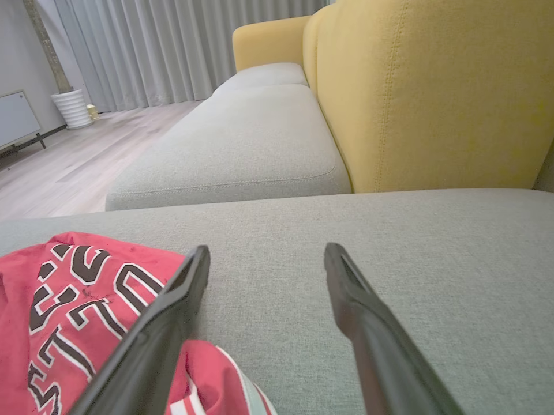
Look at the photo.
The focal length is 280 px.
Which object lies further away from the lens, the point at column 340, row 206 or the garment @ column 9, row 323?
point at column 340, row 206
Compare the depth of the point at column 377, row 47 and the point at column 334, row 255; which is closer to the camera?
point at column 334, row 255
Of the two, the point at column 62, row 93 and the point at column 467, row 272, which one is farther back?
point at column 62, row 93
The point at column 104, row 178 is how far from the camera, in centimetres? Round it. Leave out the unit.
165
